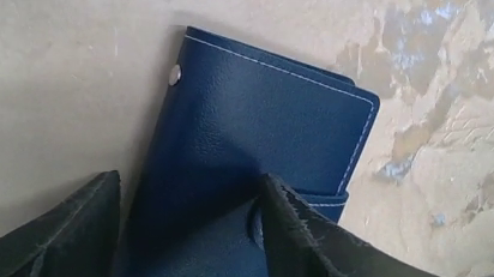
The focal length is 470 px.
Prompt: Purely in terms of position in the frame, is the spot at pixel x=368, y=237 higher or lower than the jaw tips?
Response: Lower

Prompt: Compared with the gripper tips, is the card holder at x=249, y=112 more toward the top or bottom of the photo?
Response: Top

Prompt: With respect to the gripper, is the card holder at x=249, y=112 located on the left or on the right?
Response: right

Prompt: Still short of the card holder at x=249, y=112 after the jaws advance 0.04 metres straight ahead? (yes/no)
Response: No

